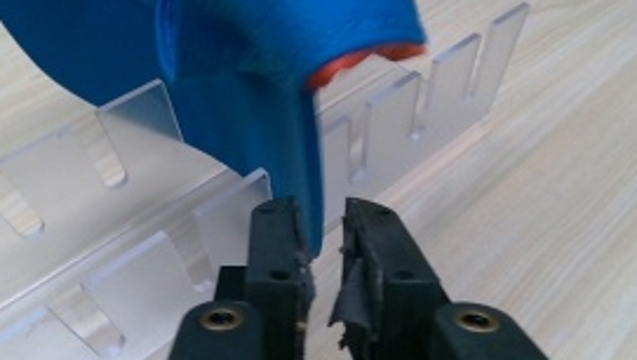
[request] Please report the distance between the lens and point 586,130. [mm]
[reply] 287 millimetres.
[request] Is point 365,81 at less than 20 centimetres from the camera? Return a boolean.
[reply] False
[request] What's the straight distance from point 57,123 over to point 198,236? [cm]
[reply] 16.9 centimetres.
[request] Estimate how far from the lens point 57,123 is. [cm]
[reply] 27.9 centimetres.
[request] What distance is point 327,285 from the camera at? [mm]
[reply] 214 millimetres.
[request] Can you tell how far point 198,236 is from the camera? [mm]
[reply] 160 millimetres.
